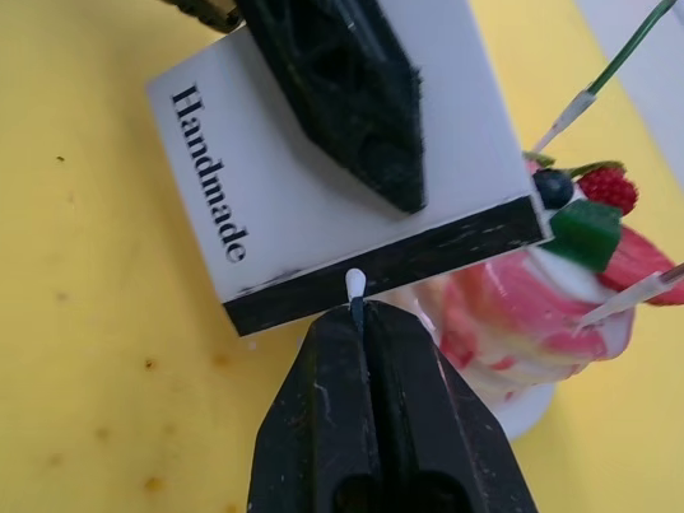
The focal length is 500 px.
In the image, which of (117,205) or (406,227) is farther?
(117,205)

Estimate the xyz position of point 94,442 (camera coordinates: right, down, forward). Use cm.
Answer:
(-6.9, 5.2, 13.4)

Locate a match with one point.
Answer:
(356,287)

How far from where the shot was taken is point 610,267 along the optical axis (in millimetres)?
154

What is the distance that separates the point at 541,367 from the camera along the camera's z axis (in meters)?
0.16

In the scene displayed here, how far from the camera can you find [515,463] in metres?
0.06

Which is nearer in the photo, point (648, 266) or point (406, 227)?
point (406, 227)

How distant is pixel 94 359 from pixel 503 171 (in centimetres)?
12.5

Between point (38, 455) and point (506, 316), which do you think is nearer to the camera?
point (38, 455)

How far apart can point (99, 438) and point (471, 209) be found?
118mm

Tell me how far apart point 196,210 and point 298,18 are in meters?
0.06

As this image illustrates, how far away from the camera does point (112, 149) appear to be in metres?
0.18

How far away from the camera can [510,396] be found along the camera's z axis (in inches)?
7.62

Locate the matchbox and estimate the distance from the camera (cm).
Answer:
(279, 194), 12.6 cm

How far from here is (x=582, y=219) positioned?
0.14m

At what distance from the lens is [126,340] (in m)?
0.15

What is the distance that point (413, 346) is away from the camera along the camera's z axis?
0.08m

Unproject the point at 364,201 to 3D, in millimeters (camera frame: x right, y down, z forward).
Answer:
(5, -13, 120)

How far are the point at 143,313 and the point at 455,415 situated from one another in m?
0.12
